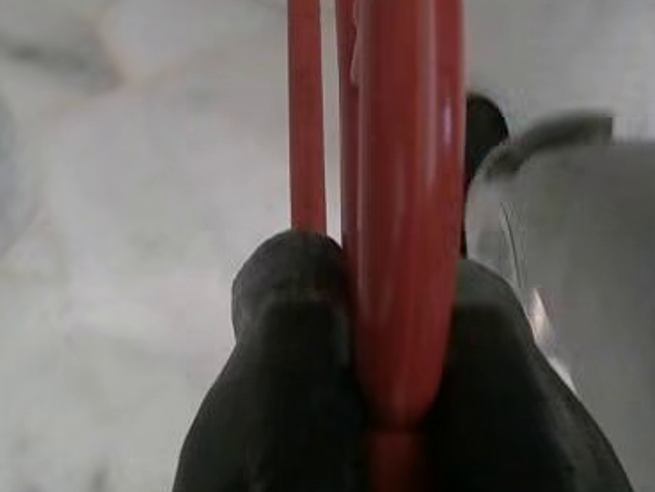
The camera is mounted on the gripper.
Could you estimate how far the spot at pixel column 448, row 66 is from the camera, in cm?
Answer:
6.0
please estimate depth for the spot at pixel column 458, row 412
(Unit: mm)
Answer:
63
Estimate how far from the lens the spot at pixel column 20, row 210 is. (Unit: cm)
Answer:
65.2
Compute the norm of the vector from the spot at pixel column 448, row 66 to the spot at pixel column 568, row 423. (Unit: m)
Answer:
0.031
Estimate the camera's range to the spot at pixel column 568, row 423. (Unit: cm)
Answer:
6.2
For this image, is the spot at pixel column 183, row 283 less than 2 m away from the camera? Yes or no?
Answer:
Yes.
